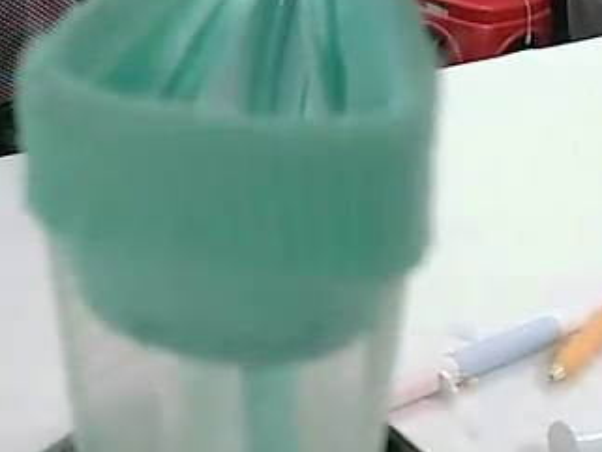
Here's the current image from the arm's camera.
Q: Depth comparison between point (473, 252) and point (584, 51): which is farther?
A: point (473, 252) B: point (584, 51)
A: B
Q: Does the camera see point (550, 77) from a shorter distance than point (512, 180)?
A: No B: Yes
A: A
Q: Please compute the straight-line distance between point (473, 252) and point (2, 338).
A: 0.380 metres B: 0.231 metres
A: B
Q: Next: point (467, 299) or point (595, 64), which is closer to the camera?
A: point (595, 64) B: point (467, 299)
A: B
